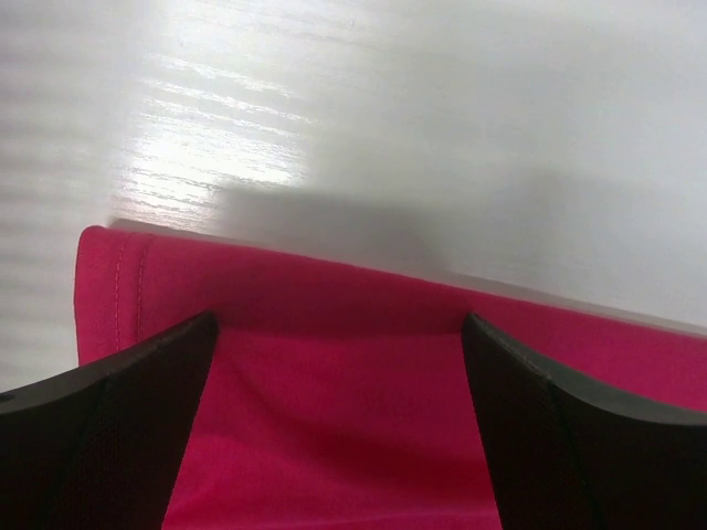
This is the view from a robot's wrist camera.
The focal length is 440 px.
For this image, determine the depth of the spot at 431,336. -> around 6.1 inches
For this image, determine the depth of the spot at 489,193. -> around 5.7 inches
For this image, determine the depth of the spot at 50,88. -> around 5.2 inches
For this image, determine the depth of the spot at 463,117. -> around 5.4 inches
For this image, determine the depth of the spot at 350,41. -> around 5.2 inches
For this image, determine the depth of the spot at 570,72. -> around 5.3 inches
